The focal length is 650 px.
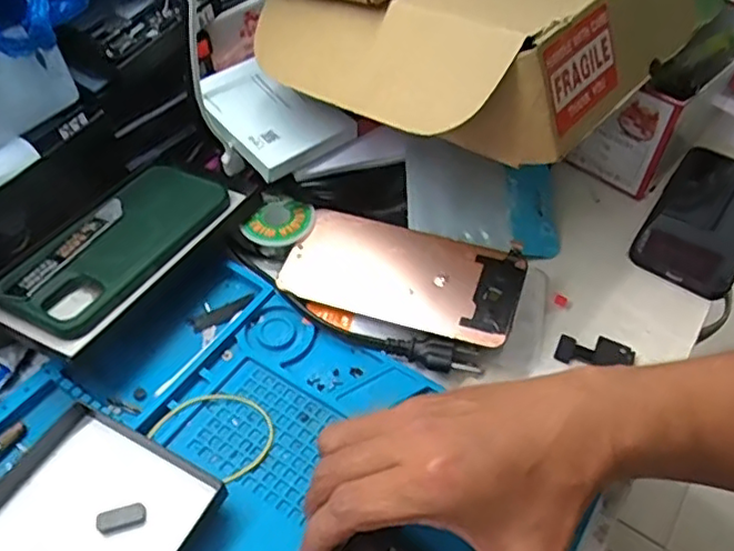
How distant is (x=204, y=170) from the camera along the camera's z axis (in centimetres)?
49.4

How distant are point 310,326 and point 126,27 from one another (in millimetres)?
245

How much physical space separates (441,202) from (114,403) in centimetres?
25.4

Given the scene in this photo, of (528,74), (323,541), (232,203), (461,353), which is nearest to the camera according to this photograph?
(323,541)

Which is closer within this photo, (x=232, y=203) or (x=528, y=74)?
(x=528, y=74)

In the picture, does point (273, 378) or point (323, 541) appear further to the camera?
point (273, 378)

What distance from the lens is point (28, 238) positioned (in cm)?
43.9

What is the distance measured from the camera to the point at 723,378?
333 mm

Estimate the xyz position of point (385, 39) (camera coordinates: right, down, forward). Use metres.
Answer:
(0.011, -0.141, 0.389)

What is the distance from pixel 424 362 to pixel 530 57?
0.621 feet

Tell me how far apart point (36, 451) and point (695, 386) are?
357 mm

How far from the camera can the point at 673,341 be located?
0.438 metres

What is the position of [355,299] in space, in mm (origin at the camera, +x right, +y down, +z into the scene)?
(-7, 16, 432)

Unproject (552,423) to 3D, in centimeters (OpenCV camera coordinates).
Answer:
(8.8, 7.1, 30.6)

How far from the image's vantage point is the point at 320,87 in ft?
1.319

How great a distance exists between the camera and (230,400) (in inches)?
15.93

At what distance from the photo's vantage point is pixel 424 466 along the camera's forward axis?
28.8 centimetres

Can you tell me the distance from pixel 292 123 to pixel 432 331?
18.1cm

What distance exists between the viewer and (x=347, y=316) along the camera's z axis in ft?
1.424

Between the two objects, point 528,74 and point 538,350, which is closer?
point 528,74

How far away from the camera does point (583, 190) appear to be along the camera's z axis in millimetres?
530

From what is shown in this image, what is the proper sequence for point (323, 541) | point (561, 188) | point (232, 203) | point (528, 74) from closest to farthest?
point (323, 541), point (528, 74), point (232, 203), point (561, 188)

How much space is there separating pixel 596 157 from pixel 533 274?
0.133 meters
